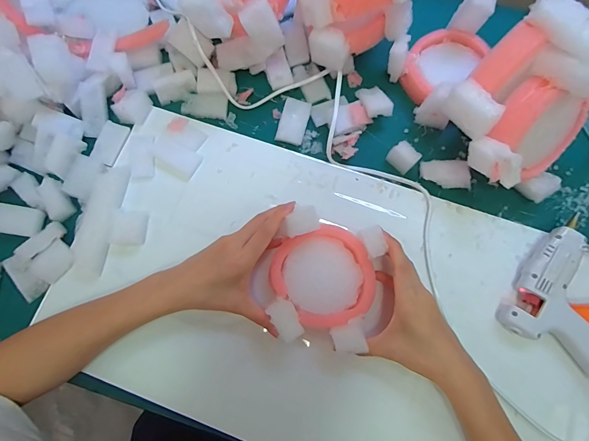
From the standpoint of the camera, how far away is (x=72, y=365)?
12.32 inches

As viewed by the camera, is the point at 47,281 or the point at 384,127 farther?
the point at 384,127

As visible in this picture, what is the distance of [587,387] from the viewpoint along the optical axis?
346 millimetres

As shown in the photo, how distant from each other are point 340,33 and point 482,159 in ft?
0.62

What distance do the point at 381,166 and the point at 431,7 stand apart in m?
0.22

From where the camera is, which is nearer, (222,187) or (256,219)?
(256,219)

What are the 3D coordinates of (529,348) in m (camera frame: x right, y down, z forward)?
(0.232, 0.127, 0.357)

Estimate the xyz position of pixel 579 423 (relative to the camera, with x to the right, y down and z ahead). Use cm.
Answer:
(26.4, 18.9, 33.8)

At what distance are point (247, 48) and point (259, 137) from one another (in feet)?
0.35

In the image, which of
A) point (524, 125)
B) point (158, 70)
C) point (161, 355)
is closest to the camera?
point (524, 125)

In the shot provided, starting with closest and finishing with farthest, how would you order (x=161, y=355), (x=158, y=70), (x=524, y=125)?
(x=524, y=125), (x=161, y=355), (x=158, y=70)

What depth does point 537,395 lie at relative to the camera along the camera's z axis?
346 mm

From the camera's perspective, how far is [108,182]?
372 millimetres

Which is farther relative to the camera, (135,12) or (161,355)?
(135,12)

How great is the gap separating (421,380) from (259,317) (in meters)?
0.17

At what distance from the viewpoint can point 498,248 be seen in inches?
14.99

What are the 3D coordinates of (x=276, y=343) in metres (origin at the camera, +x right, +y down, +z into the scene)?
(-0.019, 0.125, 0.351)

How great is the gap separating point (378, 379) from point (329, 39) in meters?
0.35

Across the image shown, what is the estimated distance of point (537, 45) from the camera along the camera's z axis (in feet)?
1.00

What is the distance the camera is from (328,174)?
39.5 centimetres

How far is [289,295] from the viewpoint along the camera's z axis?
0.33m

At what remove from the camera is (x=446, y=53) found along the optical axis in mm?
439

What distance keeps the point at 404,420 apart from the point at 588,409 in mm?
174
